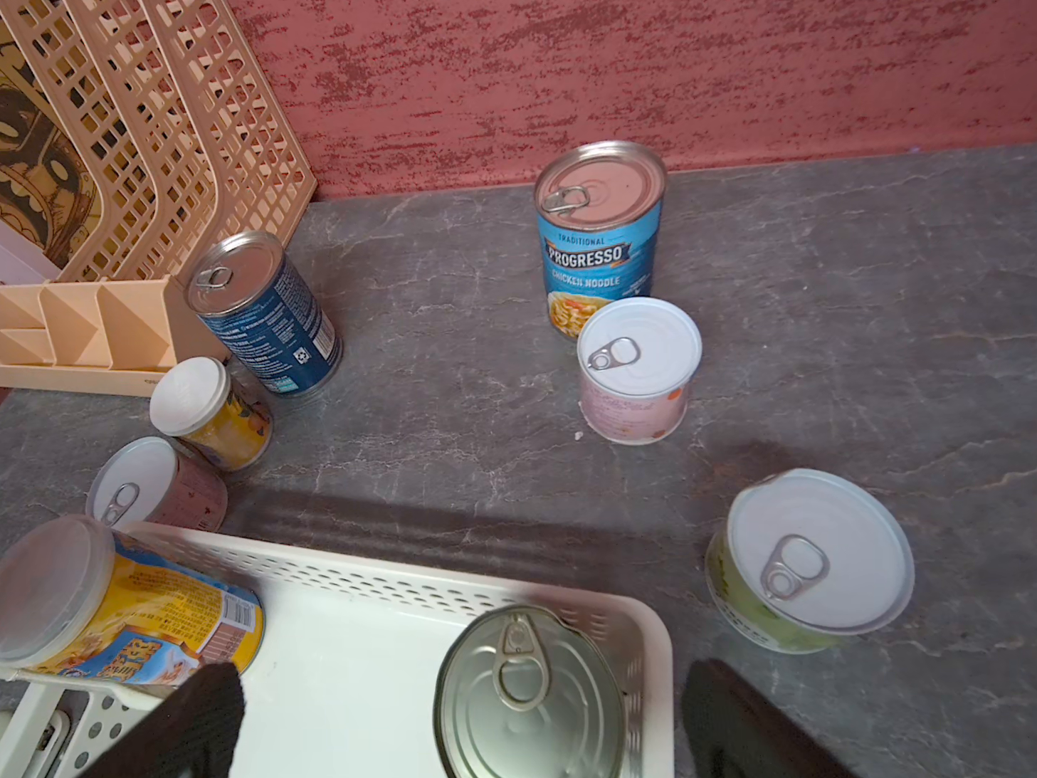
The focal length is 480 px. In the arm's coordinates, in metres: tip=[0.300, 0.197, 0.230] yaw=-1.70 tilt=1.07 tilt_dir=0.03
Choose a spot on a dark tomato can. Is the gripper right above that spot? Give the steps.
Dark tomato can: pixel (529, 718)
Going straight down, the gripper lands at: (533, 727)
Offset right in the picture ≈ -0.001 m
Offset up in the picture ≈ 0.003 m
Picture right, in the arm's axes = (cos(yaw), sin(yaw)) = (cos(-1.70), sin(-1.70)) = (-0.129, -0.992)
Picture up, in the arm's axes = (-sin(yaw), cos(yaw)) = (0.992, -0.129)
Move = offset right × picture right + offset up × picture up = -0.001 × (-0.129, -0.992) + 0.003 × (0.992, -0.129) = (0.003, 0.001) m
Goal = tip + move = (0.300, 0.197) + (0.003, 0.001) = (0.303, 0.198) m
Distance to move = √(0.003² + 0.001²) = 0.003 m
Lined up (within 0.02 m)? 0.003 < 0.02, so yes
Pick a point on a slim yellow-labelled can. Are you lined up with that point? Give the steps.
Slim yellow-labelled can: pixel (127, 600)
Going straight down, the gripper lands at: (533, 727)
Offset right in the picture ≈ -0.197 m
Offset up in the picture ≈ 0.050 m
Picture right, in the arm's axes = (cos(yaw), sin(yaw)) = (cos(-1.70), sin(-1.70)) = (-0.129, -0.992)
Picture up, in the arm's axes = (-sin(yaw), cos(yaw)) = (0.992, -0.129)
Move = offset right × picture right + offset up × picture up = -0.197 × (-0.129, -0.992) + 0.050 × (0.992, -0.129) = (0.075, 0.189) m
Goal = tip + move = (0.300, 0.197) + (0.075, 0.189) = (0.375, 0.386) m
Distance to move = √(0.075² + 0.189²) = 0.203 m
Lined up (within 0.02 m)? 0.203 ≥ 0.02, so no
